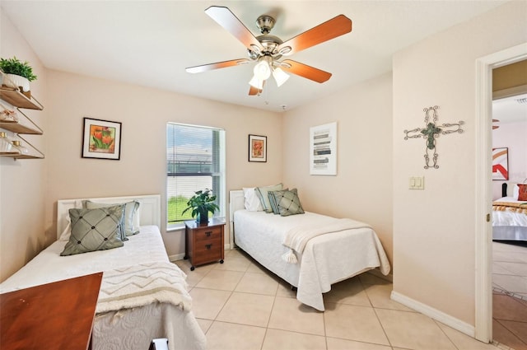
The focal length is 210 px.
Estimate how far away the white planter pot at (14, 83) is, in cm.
132.4
